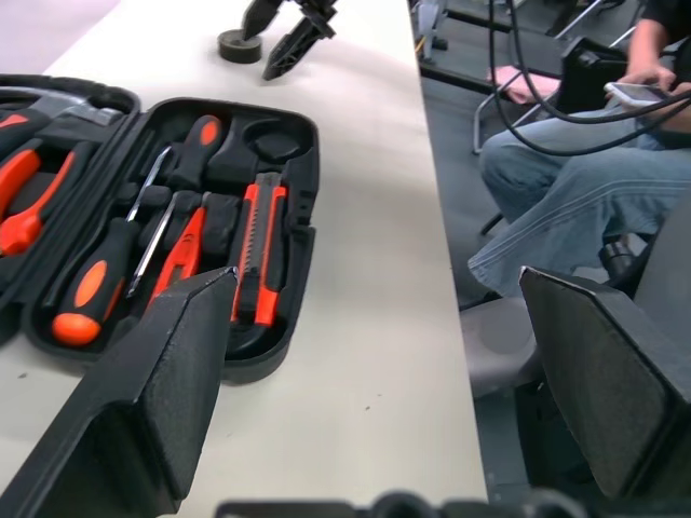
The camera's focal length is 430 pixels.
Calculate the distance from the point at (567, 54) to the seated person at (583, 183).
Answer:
551 mm
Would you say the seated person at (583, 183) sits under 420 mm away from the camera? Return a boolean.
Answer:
false
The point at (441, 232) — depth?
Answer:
330 mm
